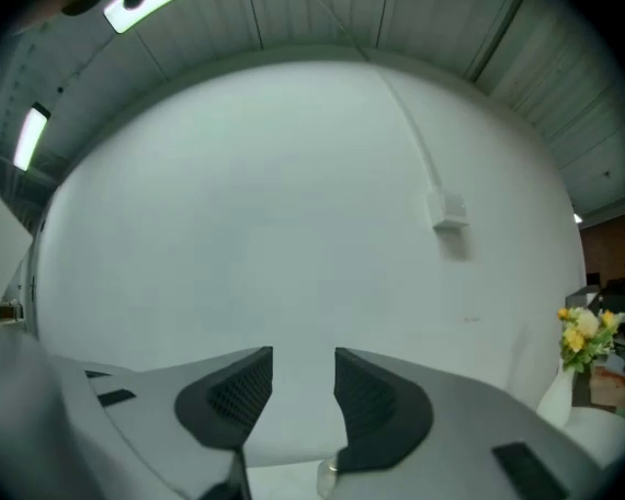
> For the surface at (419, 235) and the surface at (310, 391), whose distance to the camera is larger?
The surface at (419, 235)
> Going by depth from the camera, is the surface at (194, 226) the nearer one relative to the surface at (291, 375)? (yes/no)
No
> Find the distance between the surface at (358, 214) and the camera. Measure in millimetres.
About 348 mm
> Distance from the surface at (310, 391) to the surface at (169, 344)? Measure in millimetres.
About 348 mm
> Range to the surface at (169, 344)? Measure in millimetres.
About 277 mm
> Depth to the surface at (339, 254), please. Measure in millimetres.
About 328 mm
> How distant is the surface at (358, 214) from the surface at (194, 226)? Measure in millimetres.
About 378 mm
